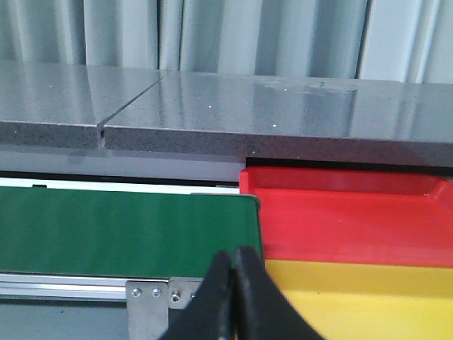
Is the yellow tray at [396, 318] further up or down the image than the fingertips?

In the image, the yellow tray at [396, 318] appears further down.

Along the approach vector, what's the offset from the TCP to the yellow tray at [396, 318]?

20.0 cm from the fingertips.

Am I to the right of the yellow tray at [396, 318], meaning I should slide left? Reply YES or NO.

NO

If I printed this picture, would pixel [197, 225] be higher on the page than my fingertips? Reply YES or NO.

YES.

